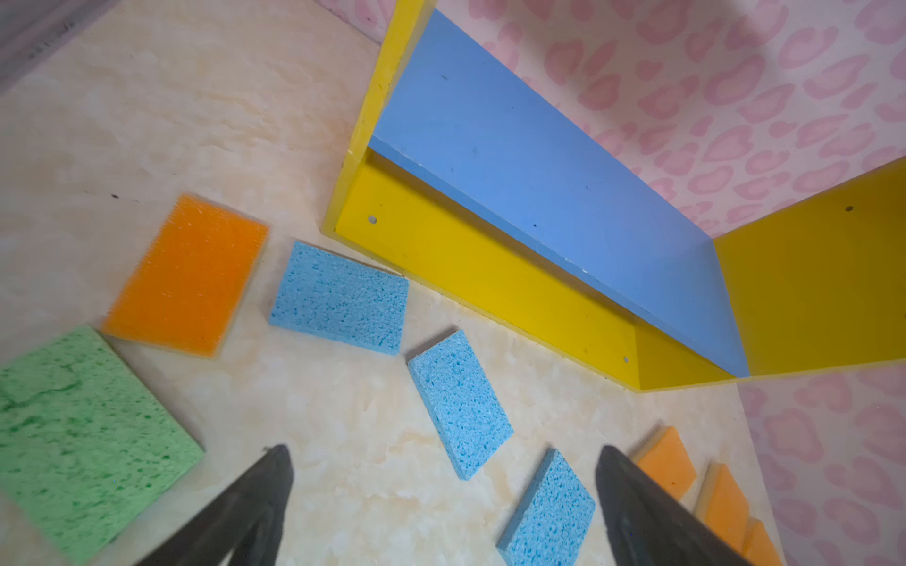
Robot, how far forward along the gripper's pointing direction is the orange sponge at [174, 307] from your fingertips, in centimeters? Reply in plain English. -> Along the tool axis, the orange sponge at [174, 307] sits beyond the tool tip by 14.4 cm.
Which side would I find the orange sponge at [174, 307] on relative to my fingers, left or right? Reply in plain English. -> With the gripper as reference, the orange sponge at [174, 307] sits to the left.
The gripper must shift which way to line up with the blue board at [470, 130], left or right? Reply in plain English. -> To grasp the blue board at [470, 130], the jaws have to slide right.
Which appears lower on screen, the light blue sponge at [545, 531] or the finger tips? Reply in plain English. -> The light blue sponge at [545, 531] is lower in the photo.
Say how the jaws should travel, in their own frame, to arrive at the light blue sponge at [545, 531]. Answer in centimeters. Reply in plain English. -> The hand-frame displacement from the fingertips to the light blue sponge at [545, 531] is 10.9 cm to the right, 26.8 cm down and 11.9 cm forward.
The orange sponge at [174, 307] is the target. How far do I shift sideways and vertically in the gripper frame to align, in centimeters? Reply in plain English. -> The sideways and vertical offset from the gripper's axis to the orange sponge at [174, 307] is 19.6 cm to the left and 3.4 cm down.
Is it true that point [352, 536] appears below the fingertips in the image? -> Yes.
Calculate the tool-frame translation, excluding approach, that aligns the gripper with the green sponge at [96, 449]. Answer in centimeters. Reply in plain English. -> The in-plane displacement from the gripper axis to the green sponge at [96, 449] amounts to 20.8 cm to the left and 8.3 cm down.
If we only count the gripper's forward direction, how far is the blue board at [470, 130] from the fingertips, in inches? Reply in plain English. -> Depth-wise, along the approach, the blue board at [470, 130] lies in front of the fingers by 9.6 in.
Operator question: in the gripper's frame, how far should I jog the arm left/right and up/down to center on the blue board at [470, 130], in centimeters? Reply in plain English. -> The sideways and vertical offset from the gripper's axis to the blue board at [470, 130] is 2.9 cm to the right and 7.5 cm up.
